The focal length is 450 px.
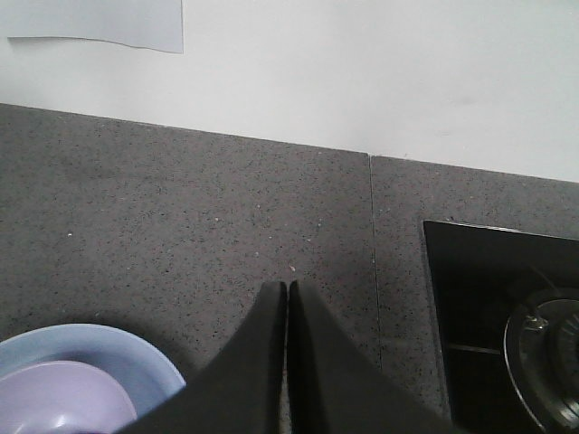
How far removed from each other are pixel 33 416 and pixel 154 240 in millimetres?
186

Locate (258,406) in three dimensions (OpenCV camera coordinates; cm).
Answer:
(-0.5, 2.9, 6.4)

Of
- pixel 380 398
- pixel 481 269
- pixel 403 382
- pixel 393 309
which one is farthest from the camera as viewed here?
pixel 481 269

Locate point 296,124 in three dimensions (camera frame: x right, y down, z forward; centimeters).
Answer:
(0.4, -10.0, 56.7)

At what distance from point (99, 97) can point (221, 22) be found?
194mm

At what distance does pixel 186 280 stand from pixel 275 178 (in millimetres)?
170

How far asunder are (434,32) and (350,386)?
458mm

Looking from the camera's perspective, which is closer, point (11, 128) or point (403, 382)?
point (403, 382)

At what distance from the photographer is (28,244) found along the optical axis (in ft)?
1.49

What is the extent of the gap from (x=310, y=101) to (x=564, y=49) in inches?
10.50

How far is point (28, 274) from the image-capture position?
435 millimetres

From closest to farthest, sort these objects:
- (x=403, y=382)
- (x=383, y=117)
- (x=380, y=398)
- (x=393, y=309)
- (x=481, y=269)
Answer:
(x=380, y=398)
(x=403, y=382)
(x=393, y=309)
(x=481, y=269)
(x=383, y=117)

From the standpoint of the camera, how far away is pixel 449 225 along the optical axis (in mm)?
531

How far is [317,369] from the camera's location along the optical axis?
0.08 metres

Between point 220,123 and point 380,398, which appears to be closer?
point 380,398

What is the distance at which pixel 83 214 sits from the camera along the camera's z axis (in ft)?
1.59

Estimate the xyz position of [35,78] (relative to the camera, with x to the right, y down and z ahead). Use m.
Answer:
(-0.309, -0.151, 0.543)

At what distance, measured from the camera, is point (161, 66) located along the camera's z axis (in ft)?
1.69

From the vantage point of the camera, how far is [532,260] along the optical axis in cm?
50.8

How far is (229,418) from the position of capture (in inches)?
2.40

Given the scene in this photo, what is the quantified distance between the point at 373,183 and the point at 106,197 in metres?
0.32

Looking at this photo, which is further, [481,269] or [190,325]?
[481,269]

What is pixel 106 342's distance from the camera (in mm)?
375
